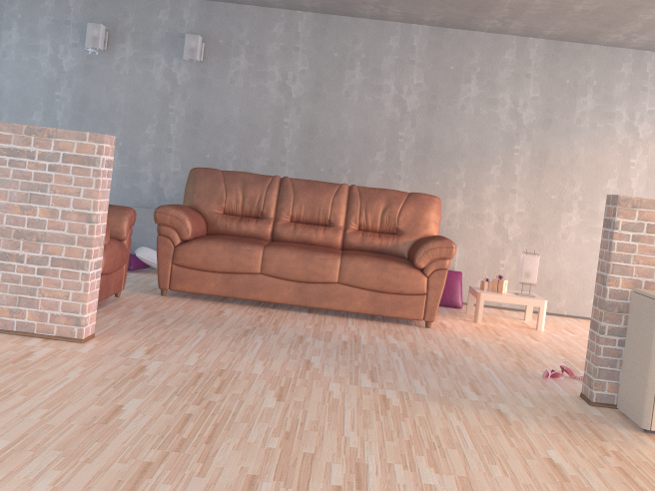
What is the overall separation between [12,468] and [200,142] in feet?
18.6

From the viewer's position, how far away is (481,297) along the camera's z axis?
22.8ft

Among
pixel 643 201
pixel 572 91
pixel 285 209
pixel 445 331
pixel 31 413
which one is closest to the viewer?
pixel 31 413

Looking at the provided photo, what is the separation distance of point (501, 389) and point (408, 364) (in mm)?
581

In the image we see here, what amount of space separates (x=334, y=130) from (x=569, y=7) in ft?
7.81

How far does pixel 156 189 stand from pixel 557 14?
150 inches

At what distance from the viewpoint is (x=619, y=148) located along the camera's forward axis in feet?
26.1

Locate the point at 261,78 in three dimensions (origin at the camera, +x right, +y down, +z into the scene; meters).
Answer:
(-0.60, -1.52, 7.99)

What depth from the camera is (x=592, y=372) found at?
14.7ft

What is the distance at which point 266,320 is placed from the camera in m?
5.85

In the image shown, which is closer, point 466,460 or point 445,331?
point 466,460

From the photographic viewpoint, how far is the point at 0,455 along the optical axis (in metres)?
2.73

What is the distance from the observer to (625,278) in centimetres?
438

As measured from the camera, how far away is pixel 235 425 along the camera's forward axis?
3.34 m

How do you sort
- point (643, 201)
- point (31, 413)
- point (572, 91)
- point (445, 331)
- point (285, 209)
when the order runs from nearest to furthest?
point (31, 413) → point (643, 201) → point (445, 331) → point (285, 209) → point (572, 91)

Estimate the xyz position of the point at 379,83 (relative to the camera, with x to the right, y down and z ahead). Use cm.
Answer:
(47, -147, 797)

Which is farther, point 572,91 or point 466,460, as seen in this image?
point 572,91

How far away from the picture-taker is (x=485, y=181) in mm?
8000

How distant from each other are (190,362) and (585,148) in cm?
492

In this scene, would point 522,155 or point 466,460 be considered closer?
point 466,460

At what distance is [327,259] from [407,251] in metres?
0.89

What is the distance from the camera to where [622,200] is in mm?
4360

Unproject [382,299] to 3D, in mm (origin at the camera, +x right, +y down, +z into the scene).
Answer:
(396, 388, 6343)
